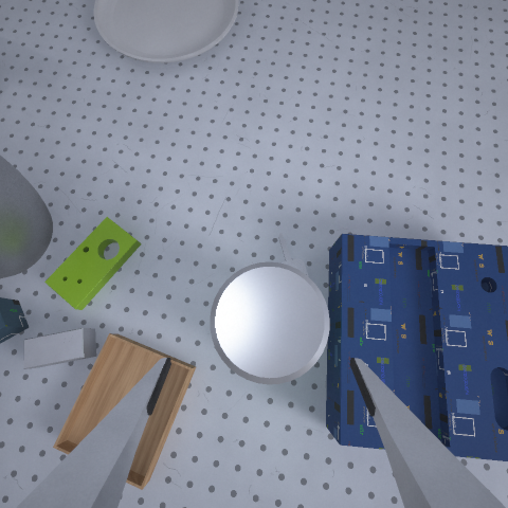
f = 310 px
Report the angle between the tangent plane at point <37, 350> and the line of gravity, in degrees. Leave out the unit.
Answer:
90
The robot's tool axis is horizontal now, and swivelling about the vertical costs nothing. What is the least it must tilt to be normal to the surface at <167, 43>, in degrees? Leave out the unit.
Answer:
90
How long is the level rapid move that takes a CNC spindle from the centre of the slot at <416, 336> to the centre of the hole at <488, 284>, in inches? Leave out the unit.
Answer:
3.0
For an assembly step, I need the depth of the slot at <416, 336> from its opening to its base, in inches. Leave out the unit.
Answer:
0.4
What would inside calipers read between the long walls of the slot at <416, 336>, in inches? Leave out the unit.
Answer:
1.5
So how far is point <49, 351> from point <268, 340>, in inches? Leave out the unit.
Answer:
8.2
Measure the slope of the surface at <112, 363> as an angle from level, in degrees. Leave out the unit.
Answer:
1
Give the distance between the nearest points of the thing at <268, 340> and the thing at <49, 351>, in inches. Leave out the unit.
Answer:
4.9
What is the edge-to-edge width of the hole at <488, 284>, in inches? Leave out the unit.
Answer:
0.5
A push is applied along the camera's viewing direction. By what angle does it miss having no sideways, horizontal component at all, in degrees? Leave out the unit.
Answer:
16
